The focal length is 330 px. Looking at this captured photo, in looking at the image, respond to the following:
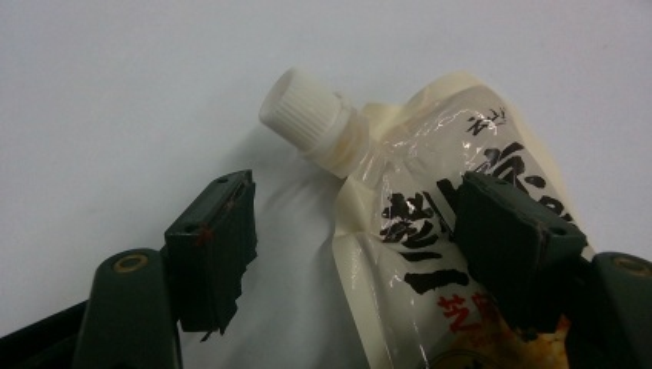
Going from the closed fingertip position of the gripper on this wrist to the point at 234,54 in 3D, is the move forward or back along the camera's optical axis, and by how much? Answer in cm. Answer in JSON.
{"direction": "forward", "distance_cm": 2.0}

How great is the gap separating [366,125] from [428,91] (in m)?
0.03

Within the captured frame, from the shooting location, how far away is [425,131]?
97mm

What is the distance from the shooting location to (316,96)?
0.09 metres

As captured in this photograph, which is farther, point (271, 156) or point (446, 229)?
point (271, 156)

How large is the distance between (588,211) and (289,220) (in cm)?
9.8

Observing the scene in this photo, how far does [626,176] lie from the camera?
11.5 cm

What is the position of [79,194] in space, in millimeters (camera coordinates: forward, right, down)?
(109, -82, 3)

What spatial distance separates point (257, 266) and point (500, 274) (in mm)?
66

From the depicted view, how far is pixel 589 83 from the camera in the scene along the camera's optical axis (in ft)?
0.43

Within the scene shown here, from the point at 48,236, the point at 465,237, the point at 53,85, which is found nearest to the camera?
the point at 465,237

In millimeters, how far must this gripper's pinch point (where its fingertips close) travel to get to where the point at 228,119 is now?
56

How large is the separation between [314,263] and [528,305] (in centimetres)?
5.7

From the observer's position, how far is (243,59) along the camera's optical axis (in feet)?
0.43

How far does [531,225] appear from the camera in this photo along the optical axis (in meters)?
0.06

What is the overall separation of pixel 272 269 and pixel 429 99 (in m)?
0.07

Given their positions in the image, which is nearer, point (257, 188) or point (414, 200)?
point (414, 200)

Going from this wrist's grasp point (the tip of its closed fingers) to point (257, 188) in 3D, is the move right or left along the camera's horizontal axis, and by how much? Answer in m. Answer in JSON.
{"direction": "left", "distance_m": 0.032}

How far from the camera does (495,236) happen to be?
0.07 metres

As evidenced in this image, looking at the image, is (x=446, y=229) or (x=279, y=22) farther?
(x=279, y=22)

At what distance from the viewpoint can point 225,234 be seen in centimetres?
7.1

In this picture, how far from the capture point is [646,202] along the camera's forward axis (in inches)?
4.37

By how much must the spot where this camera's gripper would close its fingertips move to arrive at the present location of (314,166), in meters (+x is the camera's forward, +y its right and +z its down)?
(0.001, -0.014, -0.014)

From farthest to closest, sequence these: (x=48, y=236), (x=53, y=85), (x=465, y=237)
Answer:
1. (x=53, y=85)
2. (x=48, y=236)
3. (x=465, y=237)

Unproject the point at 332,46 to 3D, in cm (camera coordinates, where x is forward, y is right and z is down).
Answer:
(13.5, 0.3, -5.6)

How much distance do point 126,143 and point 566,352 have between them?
0.445ft

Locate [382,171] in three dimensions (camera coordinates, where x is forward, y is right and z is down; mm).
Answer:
(93, 15, -4)
